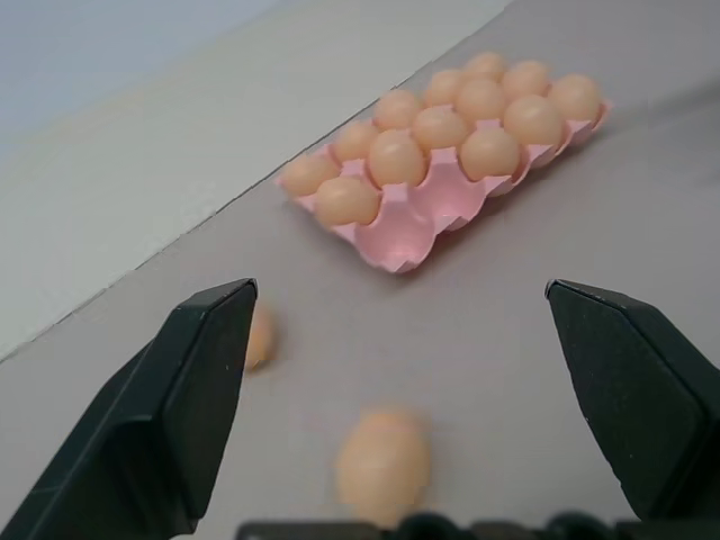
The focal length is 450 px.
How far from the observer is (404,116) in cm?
33.5

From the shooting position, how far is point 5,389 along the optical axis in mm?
272

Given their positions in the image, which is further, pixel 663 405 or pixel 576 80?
pixel 576 80

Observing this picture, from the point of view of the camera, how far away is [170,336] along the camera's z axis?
7.1 cm

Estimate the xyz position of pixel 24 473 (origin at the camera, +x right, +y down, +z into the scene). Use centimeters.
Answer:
(-17.8, 10.6, 23.2)

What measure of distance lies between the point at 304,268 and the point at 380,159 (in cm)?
8.9

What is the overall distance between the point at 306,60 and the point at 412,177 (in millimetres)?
335

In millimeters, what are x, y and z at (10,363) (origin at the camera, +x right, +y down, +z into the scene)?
(-228, 59, 286)

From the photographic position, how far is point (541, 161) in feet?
1.003

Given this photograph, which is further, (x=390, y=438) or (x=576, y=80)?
(x=576, y=80)

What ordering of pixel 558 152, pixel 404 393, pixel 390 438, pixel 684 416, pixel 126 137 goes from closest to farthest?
pixel 684 416 → pixel 390 438 → pixel 404 393 → pixel 558 152 → pixel 126 137

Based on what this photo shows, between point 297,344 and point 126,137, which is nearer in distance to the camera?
point 297,344

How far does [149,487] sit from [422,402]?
0.173 metres

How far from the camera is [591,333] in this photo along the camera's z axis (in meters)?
0.086

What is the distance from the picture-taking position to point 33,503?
51mm

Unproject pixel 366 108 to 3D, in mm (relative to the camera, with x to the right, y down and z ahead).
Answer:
(6, -163, 437)

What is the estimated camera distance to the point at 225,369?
0.081 m

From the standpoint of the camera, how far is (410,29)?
1.820ft

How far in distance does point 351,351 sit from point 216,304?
0.174 meters

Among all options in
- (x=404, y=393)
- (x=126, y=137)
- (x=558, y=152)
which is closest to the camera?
(x=404, y=393)

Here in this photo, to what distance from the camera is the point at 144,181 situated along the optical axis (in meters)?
0.413

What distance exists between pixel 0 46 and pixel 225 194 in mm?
382

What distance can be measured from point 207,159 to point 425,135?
8.80 inches
